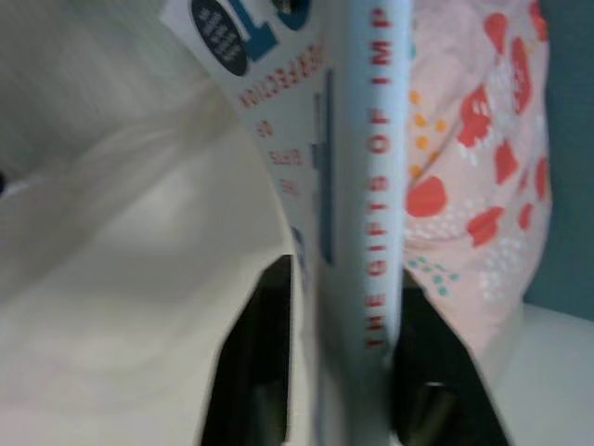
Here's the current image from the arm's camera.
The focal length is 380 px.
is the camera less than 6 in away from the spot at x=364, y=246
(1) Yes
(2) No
(1) Yes
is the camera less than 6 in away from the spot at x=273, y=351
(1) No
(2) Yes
(2) Yes
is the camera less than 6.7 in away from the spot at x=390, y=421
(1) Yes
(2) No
(1) Yes
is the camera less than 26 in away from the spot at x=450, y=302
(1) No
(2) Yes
(2) Yes
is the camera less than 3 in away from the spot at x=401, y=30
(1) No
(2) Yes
(2) Yes
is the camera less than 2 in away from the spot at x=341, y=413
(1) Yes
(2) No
(2) No
